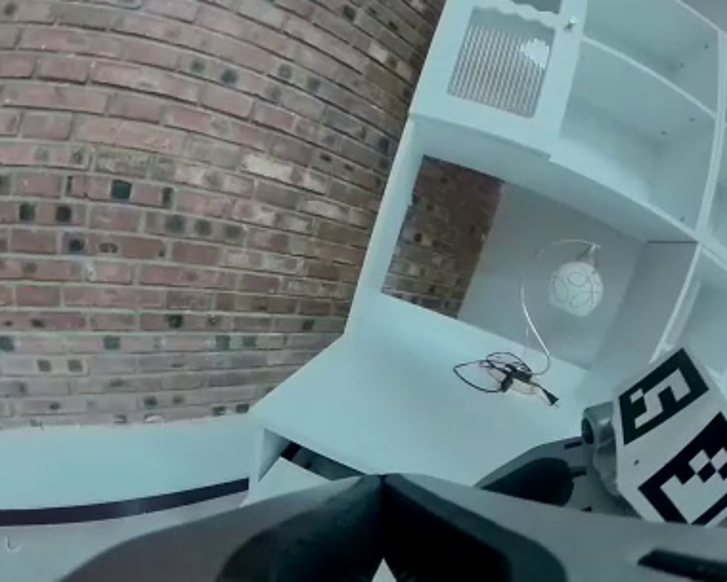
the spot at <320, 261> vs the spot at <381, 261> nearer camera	the spot at <381, 261>
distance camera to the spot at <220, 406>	82.5cm
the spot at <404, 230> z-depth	102.6cm
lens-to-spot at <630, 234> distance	66.1cm
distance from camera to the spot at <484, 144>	59.3cm
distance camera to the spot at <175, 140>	55.5cm
